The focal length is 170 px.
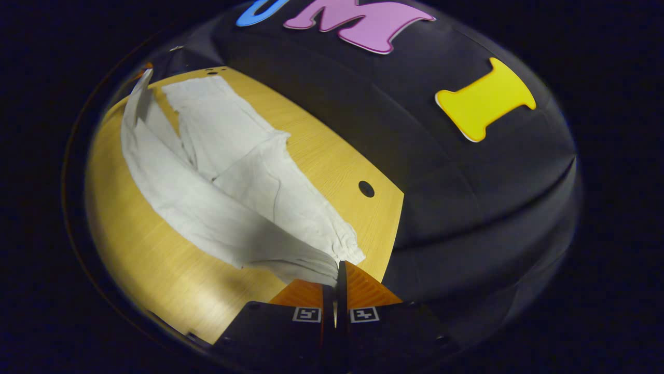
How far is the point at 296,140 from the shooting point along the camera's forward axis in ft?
1.352

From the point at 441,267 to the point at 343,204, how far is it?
13.25 inches

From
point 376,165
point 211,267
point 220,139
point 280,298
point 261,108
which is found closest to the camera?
point 280,298

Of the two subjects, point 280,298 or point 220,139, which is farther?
point 220,139

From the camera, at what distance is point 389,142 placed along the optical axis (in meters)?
0.449

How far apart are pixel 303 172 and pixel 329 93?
28.4 centimetres

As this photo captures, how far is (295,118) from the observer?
477 mm

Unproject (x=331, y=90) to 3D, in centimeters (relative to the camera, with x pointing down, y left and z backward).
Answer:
(-32.5, 0.5, -39.0)

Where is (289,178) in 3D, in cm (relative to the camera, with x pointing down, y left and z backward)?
(-2.8, 8.5, -31.7)

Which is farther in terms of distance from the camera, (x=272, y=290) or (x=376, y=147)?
(x=376, y=147)

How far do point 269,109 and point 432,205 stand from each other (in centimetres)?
65.2

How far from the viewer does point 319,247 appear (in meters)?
0.256

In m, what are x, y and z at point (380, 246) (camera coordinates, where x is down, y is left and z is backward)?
(0.148, -0.112, -0.358)

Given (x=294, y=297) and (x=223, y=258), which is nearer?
(x=294, y=297)

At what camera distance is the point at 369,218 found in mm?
394

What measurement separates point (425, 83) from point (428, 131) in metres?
0.142

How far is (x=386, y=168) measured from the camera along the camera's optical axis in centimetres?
54.3

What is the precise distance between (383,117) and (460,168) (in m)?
0.271

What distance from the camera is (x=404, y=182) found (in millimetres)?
542

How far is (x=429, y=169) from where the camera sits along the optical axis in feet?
1.440

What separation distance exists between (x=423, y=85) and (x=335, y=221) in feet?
1.288

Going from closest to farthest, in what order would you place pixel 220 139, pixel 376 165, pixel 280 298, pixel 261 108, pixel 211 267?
pixel 280 298 < pixel 211 267 < pixel 220 139 < pixel 261 108 < pixel 376 165

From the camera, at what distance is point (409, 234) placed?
531 mm
